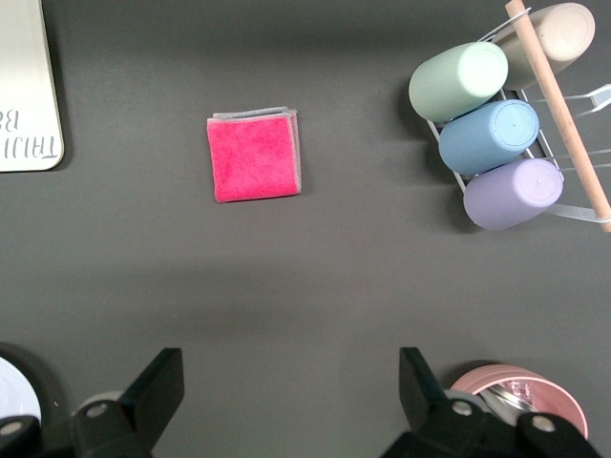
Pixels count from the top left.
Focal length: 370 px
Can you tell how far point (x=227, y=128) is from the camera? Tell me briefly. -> The camera is separated from point (x=227, y=128) by 50.1 cm.
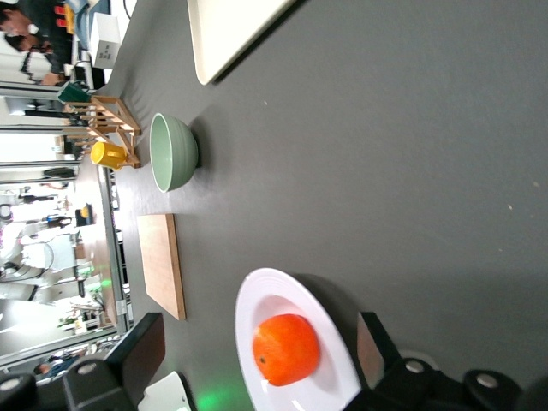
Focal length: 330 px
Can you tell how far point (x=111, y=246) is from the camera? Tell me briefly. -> The camera is separated from point (x=111, y=246) by 184.8 cm.
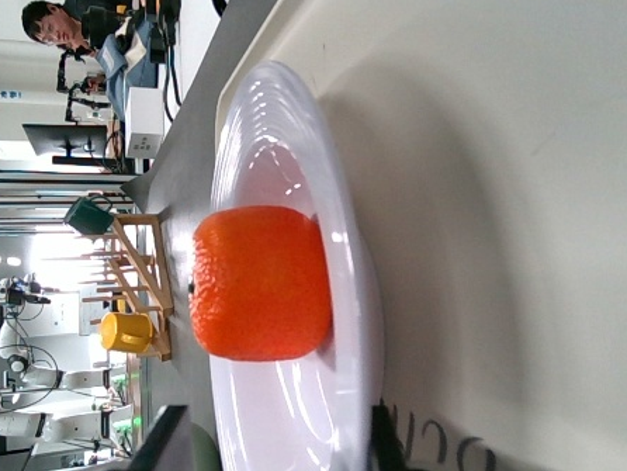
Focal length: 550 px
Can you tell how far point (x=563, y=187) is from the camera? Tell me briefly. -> The camera is separated from point (x=563, y=187) by 11.5 cm.
